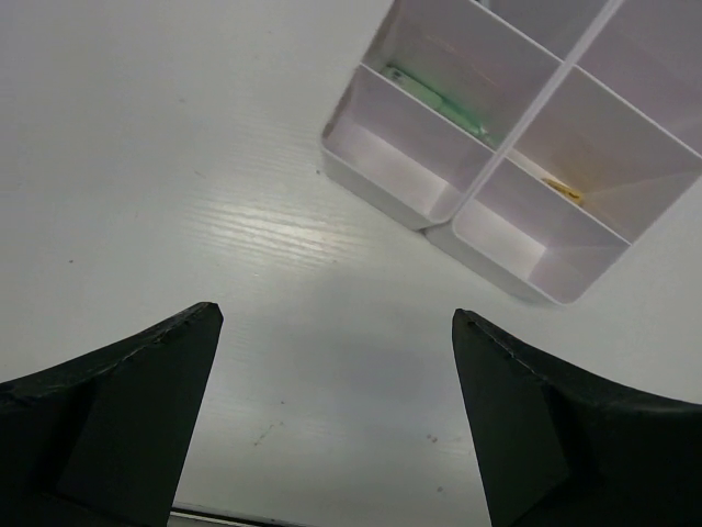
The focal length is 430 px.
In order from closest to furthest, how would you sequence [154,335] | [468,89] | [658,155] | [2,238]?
1. [154,335]
2. [658,155]
3. [468,89]
4. [2,238]

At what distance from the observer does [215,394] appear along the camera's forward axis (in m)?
0.324

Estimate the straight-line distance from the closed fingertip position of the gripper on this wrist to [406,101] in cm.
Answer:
15.2

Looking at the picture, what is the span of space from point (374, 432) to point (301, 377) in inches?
2.78

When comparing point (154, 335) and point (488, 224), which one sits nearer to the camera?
point (154, 335)

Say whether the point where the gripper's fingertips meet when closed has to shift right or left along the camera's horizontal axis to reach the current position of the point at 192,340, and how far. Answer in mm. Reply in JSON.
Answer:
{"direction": "left", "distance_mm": 41}

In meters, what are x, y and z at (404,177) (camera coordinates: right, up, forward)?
(0.040, 0.068, 0.326)

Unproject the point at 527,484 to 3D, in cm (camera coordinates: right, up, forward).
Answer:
(3.5, -4.4, 8.6)

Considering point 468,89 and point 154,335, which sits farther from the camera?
point 468,89

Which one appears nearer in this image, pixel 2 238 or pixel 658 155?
pixel 658 155

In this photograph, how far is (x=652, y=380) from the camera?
340mm

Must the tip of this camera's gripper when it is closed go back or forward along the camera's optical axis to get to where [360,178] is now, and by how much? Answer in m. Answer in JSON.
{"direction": "forward", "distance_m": 0.121}

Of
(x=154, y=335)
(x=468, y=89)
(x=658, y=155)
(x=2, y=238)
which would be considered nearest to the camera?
(x=154, y=335)

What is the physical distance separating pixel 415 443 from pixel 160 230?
0.828ft

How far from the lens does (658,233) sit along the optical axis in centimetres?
34.1

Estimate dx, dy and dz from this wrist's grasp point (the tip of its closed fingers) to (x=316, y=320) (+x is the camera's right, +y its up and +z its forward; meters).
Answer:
(-0.020, -0.023, 0.178)

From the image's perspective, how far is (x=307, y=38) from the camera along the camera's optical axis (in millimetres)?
327

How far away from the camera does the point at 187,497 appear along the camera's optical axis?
323mm

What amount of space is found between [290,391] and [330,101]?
223 millimetres

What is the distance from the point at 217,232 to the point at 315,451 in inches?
7.18

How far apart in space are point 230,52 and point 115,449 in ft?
1.029

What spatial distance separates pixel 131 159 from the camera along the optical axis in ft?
1.052

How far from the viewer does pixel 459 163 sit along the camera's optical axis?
28.2 cm

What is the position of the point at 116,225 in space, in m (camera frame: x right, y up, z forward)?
(-0.175, 0.031, 0.320)

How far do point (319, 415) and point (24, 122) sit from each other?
1.021 ft

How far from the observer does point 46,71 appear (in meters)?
0.318

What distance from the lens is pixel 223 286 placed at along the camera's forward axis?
0.324 meters
